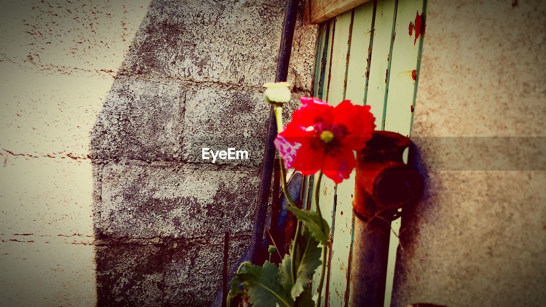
Check whether the distance from the camera to the red poppy flower is below 20 inches. Format: JSON
=> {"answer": true}
If I'm looking through this camera, how far away is the green leaf located at (305, 262) (inches)? Format: JSON
=> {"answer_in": 14.2}
In terms of distance from the camera, does the vertical wooden plank located at (333, 100) exceed the green flower stem located at (286, 189)? Format: JSON
=> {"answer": true}
For this image, determine the depth of the surface at (525, 41). [inches] Format: JSON
=> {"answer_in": 10.0}
Tell me the distance from the viewpoint to the surface at (503, 53). [inches] Format: JSON
=> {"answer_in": 10.5}
